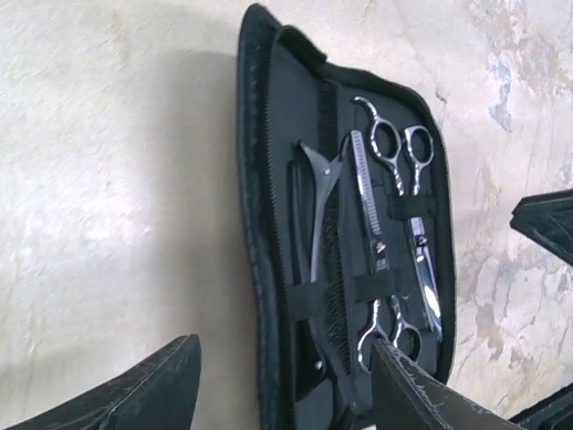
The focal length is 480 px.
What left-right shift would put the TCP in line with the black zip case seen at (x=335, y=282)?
2.3cm to the right.
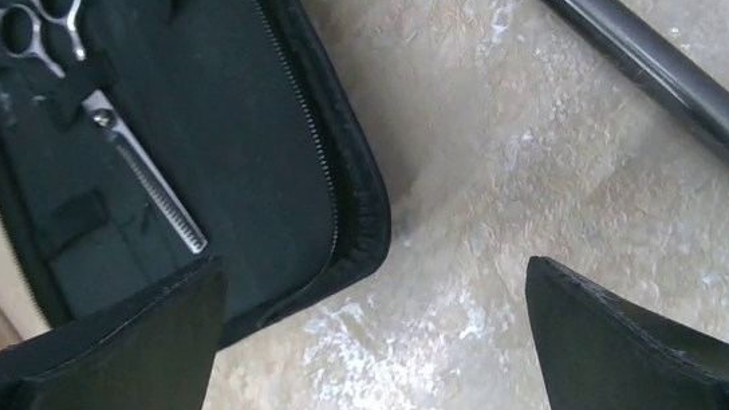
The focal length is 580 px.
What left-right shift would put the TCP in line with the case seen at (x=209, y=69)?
6.4cm to the left.
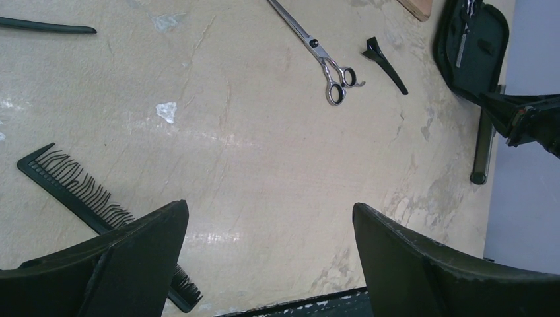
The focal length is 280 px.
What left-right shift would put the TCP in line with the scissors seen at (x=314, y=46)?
4.1cm to the right.
